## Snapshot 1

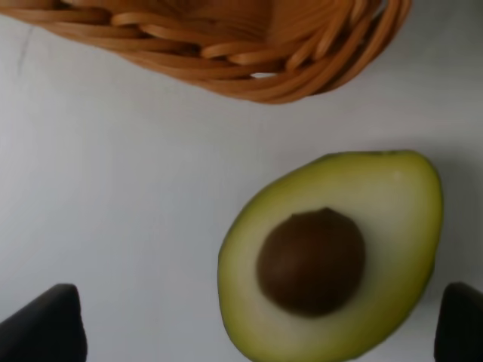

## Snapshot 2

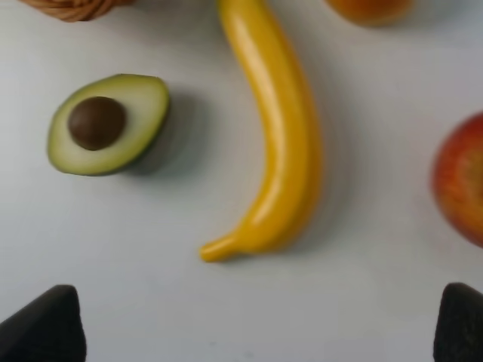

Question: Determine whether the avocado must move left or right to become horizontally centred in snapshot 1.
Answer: left

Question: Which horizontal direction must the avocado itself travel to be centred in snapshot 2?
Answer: right

